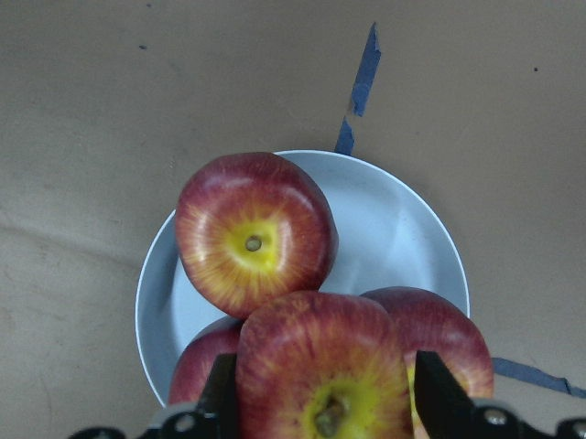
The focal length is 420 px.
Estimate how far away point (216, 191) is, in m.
0.178
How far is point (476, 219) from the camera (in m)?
0.246
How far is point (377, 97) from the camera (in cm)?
24.3
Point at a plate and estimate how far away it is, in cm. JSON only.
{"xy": [396, 242], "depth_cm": 24.1}
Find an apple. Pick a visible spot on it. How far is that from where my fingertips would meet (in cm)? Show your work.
Where the fingertips would meet: at (327, 375), depth ~ 16.0 cm
Apple: at (257, 233), depth ~ 17.8 cm
Forward = object depth - fingertip depth = 17.8 - 16.0 = 1.8 cm
Right of the fingertips ~ -2.8 cm
Down from the fingertips ~ -5.3 cm
Straight-line distance = sqrt(forward**2 + right**2 + down**2) = sqrt(1.8**2 + (-2.8)**2 + (-5.3)**2) = 6.3 cm
